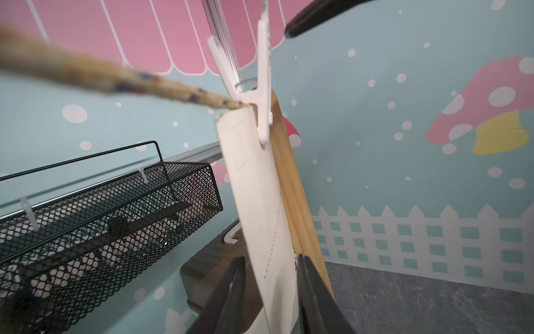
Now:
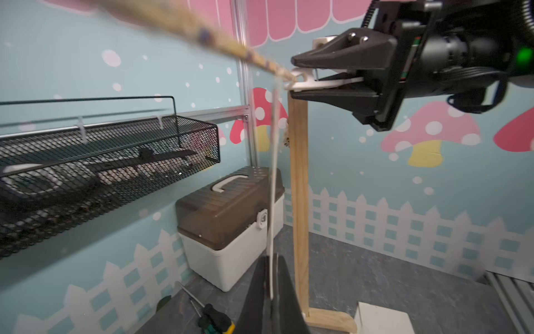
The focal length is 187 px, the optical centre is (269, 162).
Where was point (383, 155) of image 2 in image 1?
[433, 149]
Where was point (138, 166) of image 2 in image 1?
[103, 249]
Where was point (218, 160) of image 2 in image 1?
[220, 208]
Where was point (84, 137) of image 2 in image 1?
[34, 222]
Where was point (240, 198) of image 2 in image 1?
hidden
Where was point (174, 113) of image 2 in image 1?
[161, 161]
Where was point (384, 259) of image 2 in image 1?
[476, 292]
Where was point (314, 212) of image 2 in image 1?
[354, 239]
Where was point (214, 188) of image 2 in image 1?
[226, 238]
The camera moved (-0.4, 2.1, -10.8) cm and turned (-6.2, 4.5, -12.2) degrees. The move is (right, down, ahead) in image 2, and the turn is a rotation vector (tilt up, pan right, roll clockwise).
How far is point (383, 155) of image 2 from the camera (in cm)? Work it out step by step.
Same point in image 1: (433, 149)
Lens distortion: small
With the camera's turn undone = (433, 149) rotated by (6.2, -4.5, 12.2) degrees = (410, 162)
Parallax in x = 410 − 383 = 27 px
Pixels from centre = 410 − 269 = 141 px
Depth = (focal length × move right − pixels from centre × move ahead) ÷ parallax = (187 × (-0.4) − 141 × (-10.8)) ÷ 27 = (-74.8 − (-1522.8)) ÷ 27 = 1448 ÷ 27 = 53.6 cm
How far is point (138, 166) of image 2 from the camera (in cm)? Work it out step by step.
Same point in image 1: (103, 249)
Lens distortion: small
With the camera's turn undone = (103, 249) rotated by (6.2, -4.5, 12.2) degrees = (68, 192)
Parallax in x = 68 − 138 = -70 px
Pixels from centre = 68 − 269 = -201 px
Depth = (focal length × move right − pixels from centre × move ahead) ÷ parallax = (187 × (-0.4) − (-201) × (-10.8)) ÷ (-70) = (-74.8 − 2170.8) ÷ (-70) = -2245.6 ÷ (-70) = 32.1 cm
